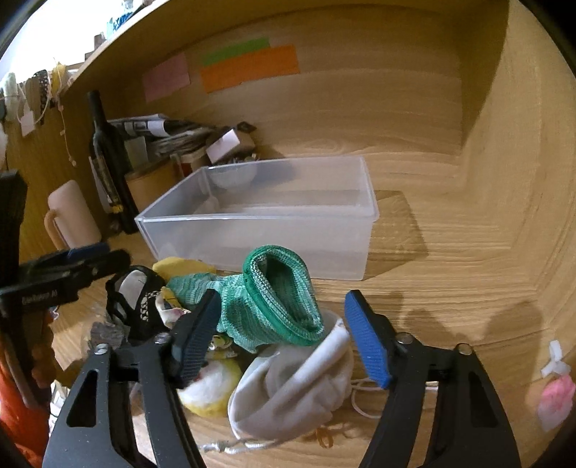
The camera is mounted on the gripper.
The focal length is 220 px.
Prompt: depth from camera for the green knit sock
(in centimeters) Answer in JSON.
Response: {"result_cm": 11.1}

Prompt: How far does the white drawstring pouch lie from the point of view of this shot? (in centimeters) Answer in JSON.
Response: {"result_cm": 8.5}

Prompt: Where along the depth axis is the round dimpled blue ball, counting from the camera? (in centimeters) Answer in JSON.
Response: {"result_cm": null}

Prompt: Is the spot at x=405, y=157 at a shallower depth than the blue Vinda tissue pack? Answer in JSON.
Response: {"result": null}

